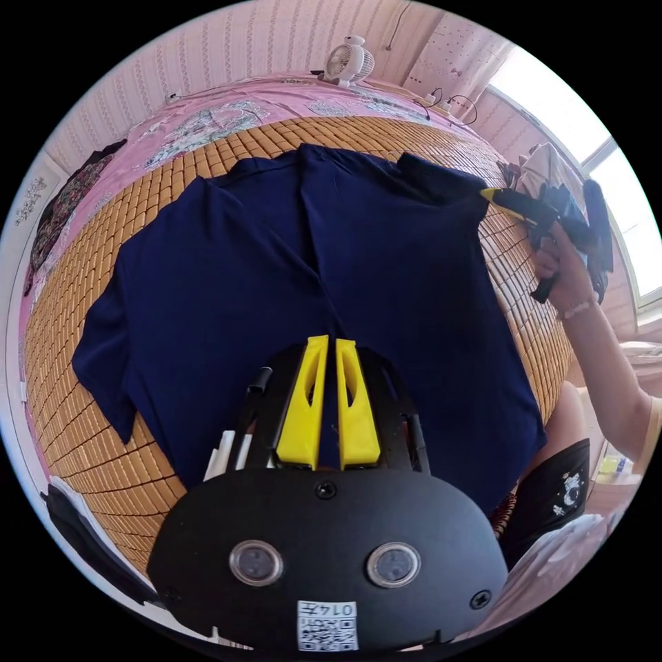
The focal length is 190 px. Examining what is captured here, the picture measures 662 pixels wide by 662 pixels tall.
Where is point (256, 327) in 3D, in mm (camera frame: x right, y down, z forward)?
(-68, -9, 161)

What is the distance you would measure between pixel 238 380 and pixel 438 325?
20.4cm

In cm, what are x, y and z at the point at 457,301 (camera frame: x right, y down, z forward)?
(14.6, -4.4, 20.2)

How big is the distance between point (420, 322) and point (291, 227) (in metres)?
0.169

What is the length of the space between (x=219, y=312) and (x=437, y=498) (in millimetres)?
193

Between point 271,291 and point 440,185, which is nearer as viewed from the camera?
point 271,291

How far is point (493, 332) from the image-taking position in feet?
0.669

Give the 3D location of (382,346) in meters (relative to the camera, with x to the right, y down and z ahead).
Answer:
(0.044, 0.008, 0.176)

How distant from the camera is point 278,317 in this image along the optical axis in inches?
6.55

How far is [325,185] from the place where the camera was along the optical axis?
20.4 cm

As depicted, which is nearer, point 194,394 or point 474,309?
point 194,394

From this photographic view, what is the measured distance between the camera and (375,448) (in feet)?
0.204

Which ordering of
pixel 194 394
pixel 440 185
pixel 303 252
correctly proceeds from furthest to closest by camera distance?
pixel 440 185, pixel 303 252, pixel 194 394

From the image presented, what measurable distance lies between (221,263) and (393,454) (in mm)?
207

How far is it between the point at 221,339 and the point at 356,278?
13.9 cm

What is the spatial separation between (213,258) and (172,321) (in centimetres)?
7.4

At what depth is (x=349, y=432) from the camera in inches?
2.67

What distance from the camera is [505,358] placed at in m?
0.202

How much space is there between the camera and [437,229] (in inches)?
8.55

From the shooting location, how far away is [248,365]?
0.155m

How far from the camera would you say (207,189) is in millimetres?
173

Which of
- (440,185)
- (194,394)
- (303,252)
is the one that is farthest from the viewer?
(440,185)
